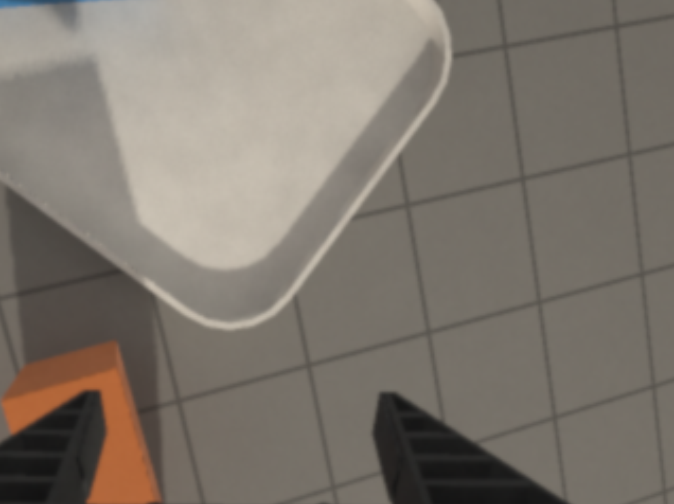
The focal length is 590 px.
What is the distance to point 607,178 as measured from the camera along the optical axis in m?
0.30

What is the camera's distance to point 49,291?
0.21 m

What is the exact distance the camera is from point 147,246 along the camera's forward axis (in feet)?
0.72

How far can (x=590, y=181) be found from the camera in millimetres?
300

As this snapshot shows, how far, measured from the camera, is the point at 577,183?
0.30 meters

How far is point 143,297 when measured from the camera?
223 mm

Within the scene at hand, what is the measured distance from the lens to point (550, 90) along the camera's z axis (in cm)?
29.0
